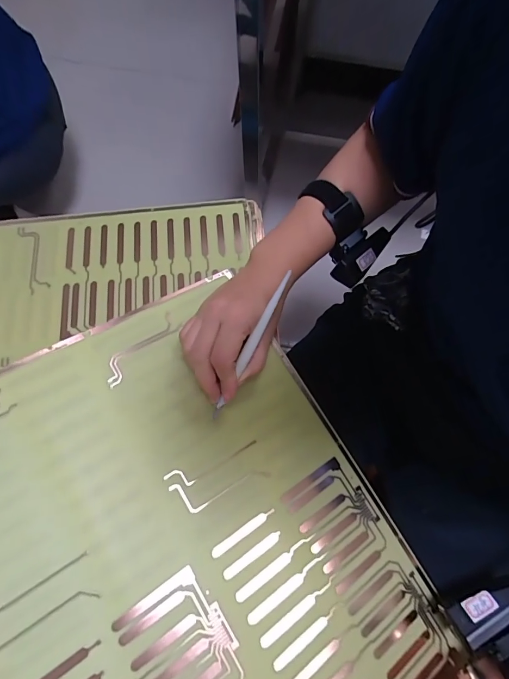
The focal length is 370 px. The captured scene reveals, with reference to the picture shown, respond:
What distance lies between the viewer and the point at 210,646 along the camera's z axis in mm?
288

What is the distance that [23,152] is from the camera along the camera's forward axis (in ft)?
2.369

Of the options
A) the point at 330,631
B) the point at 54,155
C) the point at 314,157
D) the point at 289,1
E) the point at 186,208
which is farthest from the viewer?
the point at 289,1

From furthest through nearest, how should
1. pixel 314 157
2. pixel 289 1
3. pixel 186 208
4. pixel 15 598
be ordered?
pixel 289 1
pixel 314 157
pixel 186 208
pixel 15 598

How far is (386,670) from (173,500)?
0.748 ft

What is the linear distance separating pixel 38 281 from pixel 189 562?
12.73 inches

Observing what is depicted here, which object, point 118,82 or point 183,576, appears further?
point 118,82

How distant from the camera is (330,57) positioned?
41.90 inches

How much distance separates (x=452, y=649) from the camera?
0.333 metres

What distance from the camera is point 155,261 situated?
41.3cm

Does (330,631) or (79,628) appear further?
(330,631)

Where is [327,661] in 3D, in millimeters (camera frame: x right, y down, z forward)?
(60, 262, 305)

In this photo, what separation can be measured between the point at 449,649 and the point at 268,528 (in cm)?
19.7

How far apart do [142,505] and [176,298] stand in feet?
0.630

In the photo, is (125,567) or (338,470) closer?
(125,567)

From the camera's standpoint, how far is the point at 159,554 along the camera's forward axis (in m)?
0.302

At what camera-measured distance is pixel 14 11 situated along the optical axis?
1.500 metres

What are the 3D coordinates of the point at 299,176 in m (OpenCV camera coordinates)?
(0.114, -0.415, 0.953)

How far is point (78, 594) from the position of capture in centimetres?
28.1

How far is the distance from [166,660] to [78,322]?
0.307 metres

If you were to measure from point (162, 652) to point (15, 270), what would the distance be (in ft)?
1.277

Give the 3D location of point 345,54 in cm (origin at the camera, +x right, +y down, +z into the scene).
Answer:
(25.7, -80.4, 105.7)

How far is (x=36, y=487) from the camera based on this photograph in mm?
297
